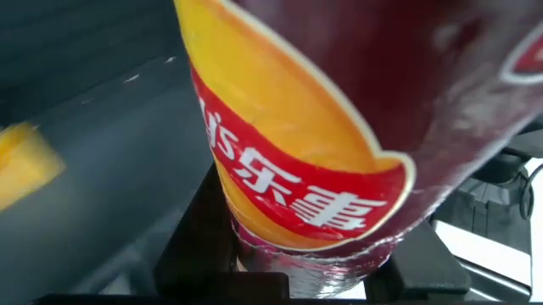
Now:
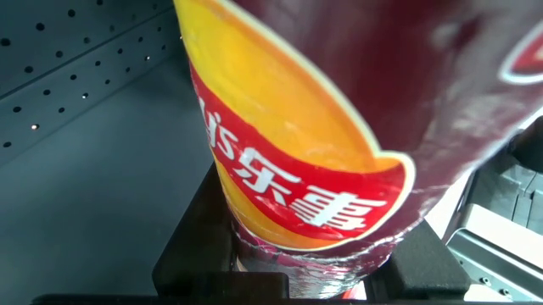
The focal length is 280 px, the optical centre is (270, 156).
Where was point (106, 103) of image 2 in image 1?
[145, 107]
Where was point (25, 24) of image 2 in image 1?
[104, 44]
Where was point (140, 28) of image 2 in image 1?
[176, 50]
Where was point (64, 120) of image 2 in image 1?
[115, 117]
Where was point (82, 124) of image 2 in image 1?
[127, 122]
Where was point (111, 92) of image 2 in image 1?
[150, 98]
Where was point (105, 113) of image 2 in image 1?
[144, 114]
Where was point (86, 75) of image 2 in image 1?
[135, 83]
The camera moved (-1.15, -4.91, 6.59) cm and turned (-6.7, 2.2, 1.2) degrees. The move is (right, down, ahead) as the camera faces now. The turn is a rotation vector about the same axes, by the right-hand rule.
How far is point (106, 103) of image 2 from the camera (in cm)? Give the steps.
In image 1: (145, 107)
Lens distortion: small
Corrected for the turn = (145, 107) rotated by (6.7, -2.2, -1.2) degrees = (127, 74)
Shift in y = 74 − 103 = -29 px
Pixels from centre = 74 − 156 = -82 px
Depth = (focal length × move down − pixels from centre × move ahead) / shift = (280 × (-4.91) − (-82) × 6.59) / (-29) = (-1374.8 − (-540.38)) / (-29) = -834.42 / (-29) = 28.8 cm
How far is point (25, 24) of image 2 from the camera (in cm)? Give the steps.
In image 1: (104, 44)
Lens distortion: small
Corrected for the turn = (104, 44) rotated by (6.7, -2.2, -1.2) degrees = (76, 5)
Shift in x = 76 − 25 = 51 px
Pixels from centre = 76 − 270 = -194 px
Depth = (focal length × move right − pixels from centre × move ahead) / shift = (280 × (-1.15) − (-194) × 6.59) / 51 = (-322 − (-1278.46)) / 51 = 956.46 / 51 = 18.8 cm
